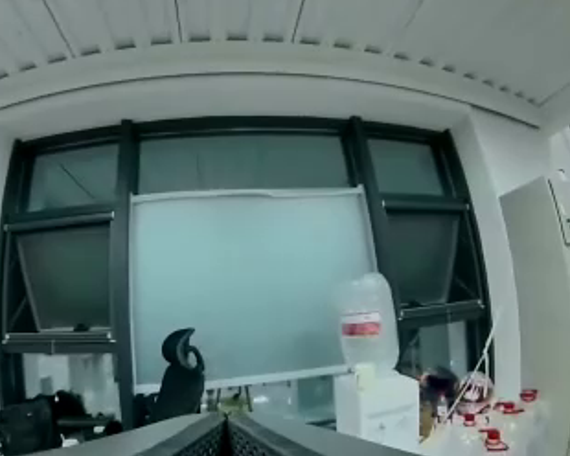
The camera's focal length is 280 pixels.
How far does the camera sit from point (219,175)? I need it in metres. About 1.9 m.
How far away from the viewer does point (21,366) sit? I need it in metres. About 1.2 m.
What distance separates point (273,315) from the camera? I need it in metres. About 1.6 m.
Find the distance between point (142,34) and the camera. I need it in metres. About 1.4 m.
What distance is point (289,22) from the camera at? I need it in metres. About 1.6 m.
How far is it from point (142,34) over to point (219,175)? I need it in metres. About 1.0 m.
